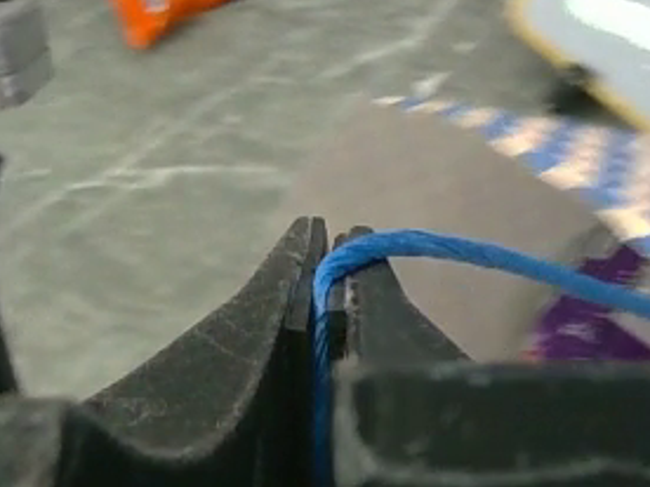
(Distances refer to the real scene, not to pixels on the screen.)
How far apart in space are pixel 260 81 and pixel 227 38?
0.049 meters

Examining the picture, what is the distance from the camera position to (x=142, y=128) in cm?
65.3

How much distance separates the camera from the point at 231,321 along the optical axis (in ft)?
0.342

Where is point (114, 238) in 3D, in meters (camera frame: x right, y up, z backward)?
(-0.139, 0.004, -0.623)

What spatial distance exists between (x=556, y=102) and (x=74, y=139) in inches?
13.41

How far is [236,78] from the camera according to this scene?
648 mm

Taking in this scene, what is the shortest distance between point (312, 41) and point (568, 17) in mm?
186

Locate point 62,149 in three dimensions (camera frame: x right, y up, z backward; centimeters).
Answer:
(-18.7, 6.8, -66.6)

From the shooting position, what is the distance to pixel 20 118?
2.260 feet

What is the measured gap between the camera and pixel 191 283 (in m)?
0.594

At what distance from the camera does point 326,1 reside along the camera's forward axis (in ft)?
2.147

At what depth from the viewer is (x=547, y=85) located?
1.898 feet

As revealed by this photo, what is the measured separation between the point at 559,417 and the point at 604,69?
0.530 metres

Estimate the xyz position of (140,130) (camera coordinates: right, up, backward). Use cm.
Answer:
(-12.9, 8.0, -65.3)

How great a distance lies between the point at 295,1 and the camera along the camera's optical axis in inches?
26.04

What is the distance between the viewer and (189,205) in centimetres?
61.7
